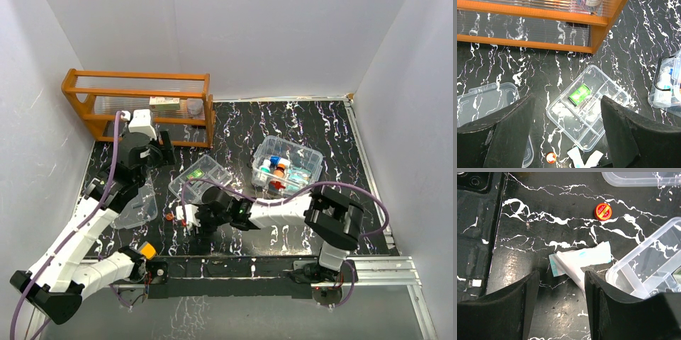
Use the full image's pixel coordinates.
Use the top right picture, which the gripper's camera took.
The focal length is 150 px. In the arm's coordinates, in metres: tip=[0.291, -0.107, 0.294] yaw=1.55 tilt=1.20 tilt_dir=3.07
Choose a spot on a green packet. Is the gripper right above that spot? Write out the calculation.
Green packet: at (580, 93)
Spot straight below the gripper: (555, 117)
Gap right in the image ≈ 0.068 m
Gap up in the image ≈ 0.065 m
Image right, in the arm's axes = (cos(yaw), sin(yaw)) = (cos(1.55), sin(1.55)) = (0.021, 1.000)
Image up, in the arm's axes = (-sin(yaw), cos(yaw)) = (-1.000, 0.021)
Move = gap right × image right + gap up × image up = 0.068 × (0.021, 1.000) + 0.065 × (-1.000, 0.021) = (-0.064, 0.069) m
Goal = tip + move = (0.291, -0.107) + (-0.064, 0.069) = (0.227, -0.038) m
Distance to move = √((-0.064)² + 0.069²) = 0.094 m
Lined up (within 0.02 m)? 0.094 ≥ 0.02, so no
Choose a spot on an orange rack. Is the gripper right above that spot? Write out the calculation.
Orange rack: at (545, 17)
Spot straight below the gripper: (555, 117)
Gap right in the image ≈ -0.035 m
Gap up in the image ≈ 0.203 m
Image right, in the arm's axes = (cos(yaw), sin(yaw)) = (cos(1.55), sin(1.55)) = (0.021, 1.000)
Image up, in the arm's axes = (-sin(yaw), cos(yaw)) = (-1.000, 0.021)
Move = gap right × image right + gap up × image up = -0.035 × (0.021, 1.000) + 0.203 × (-1.000, 0.021) = (-0.204, -0.031) m
Goal = tip + move = (0.291, -0.107) + (-0.204, -0.031) = (0.087, -0.138) m
Distance to move = √((-0.204)² + (-0.031)²) = 0.206 m
Lined up (within 0.02 m)? 0.206 ≥ 0.02, so no
